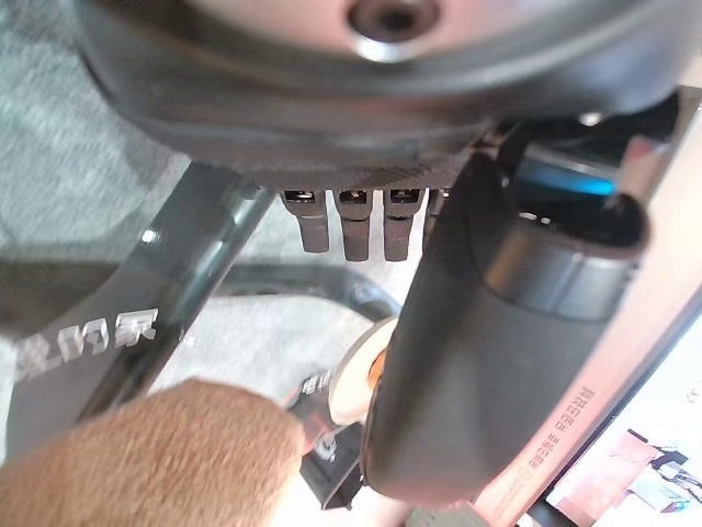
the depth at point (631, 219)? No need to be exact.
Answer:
5 cm.
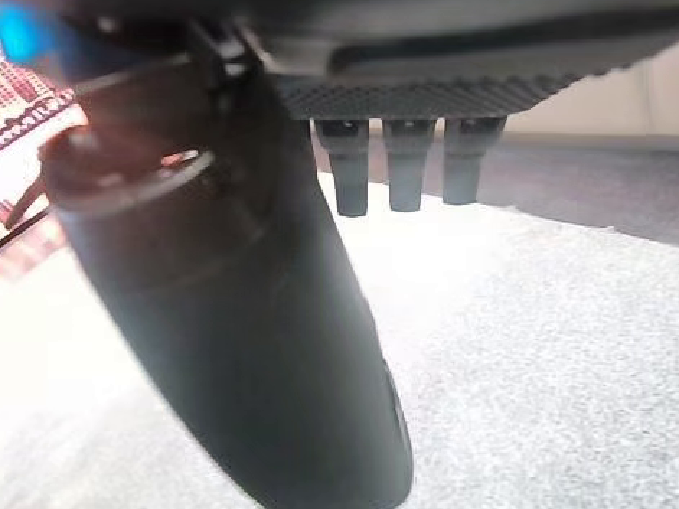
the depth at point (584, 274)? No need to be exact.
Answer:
56 cm.
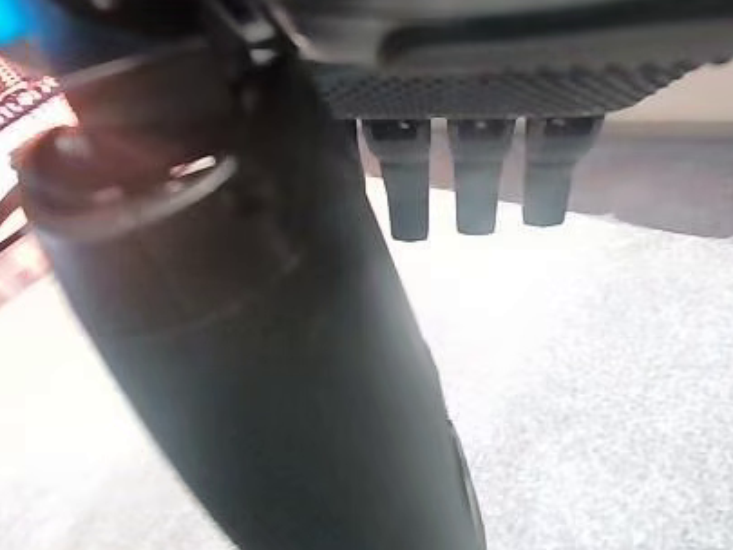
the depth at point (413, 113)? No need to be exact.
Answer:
8 cm.
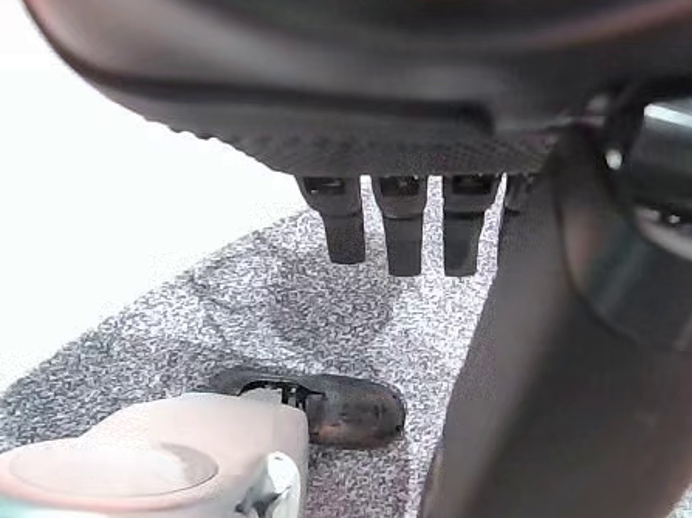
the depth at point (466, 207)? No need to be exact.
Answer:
15 cm.
